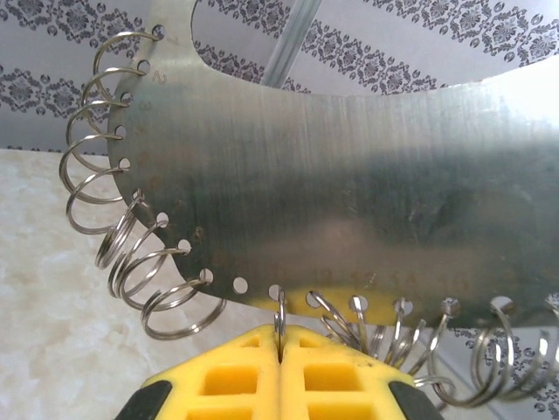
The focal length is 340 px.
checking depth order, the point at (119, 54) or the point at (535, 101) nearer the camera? The point at (535, 101)
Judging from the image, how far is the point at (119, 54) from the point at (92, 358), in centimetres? ~50.6 cm
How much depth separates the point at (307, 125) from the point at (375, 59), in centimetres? ~58.2 cm
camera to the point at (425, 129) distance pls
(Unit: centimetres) ~8.5 cm
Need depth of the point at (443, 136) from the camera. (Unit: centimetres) ~8.4 cm
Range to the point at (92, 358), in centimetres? ~32.6 cm
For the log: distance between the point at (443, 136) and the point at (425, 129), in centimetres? ~0.5 cm
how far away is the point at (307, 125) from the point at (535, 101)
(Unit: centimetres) ~5.4 cm
